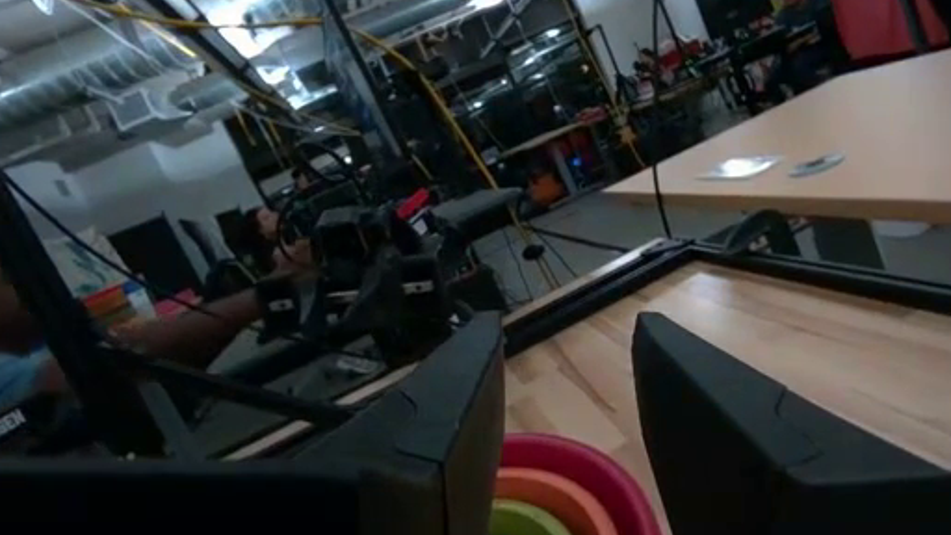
Question: Shift needed to aim at the green bowl at (x=526, y=526), excluding any forward motion, in inches?
Answer: left 0.0; down 7.3

Question: How far is the red bowl at (x=550, y=454) displaced vertically from the end effector's aim, in the end effector frame, in inches?
Answer: down 6.2

Question: Question for the scene: gripper goes 9 in ahead in its facing direction — is the orange bowl at (x=530, y=485) still beyond it? Yes or no?
Answer: no

Question: Teleop check — nudging the hand 8 in forward, would it still be short of the green bowl at (x=526, y=526)? Yes or no?
Answer: no

Question: Looking at this photo, what's the depth of the red bowl at (x=550, y=454), in inches?
Answer: 12.2

